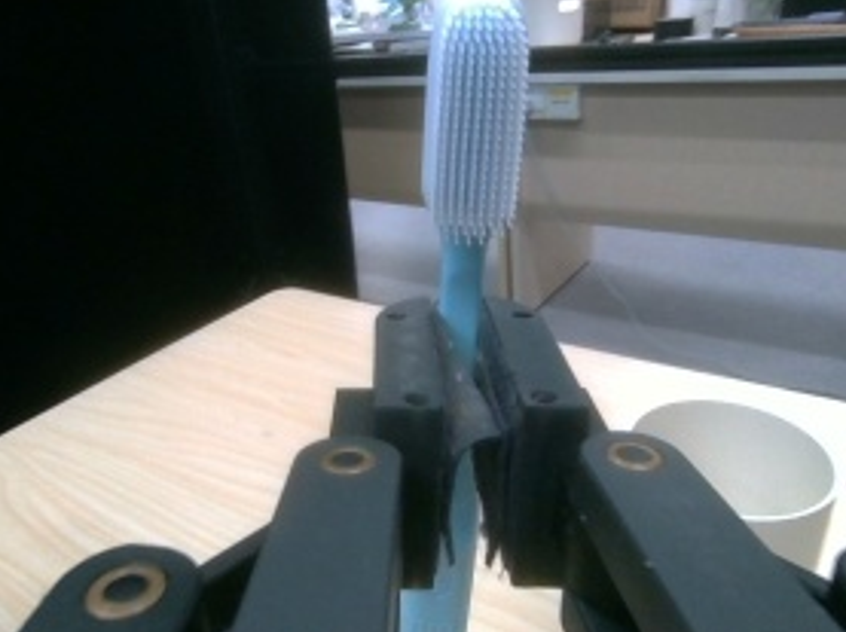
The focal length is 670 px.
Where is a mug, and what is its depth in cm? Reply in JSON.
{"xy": [737, 471], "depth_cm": 28.2}
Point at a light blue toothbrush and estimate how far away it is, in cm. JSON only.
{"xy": [474, 111], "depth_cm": 8.3}
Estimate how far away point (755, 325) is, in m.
1.805
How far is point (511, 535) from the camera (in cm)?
8.2
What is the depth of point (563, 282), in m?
2.144
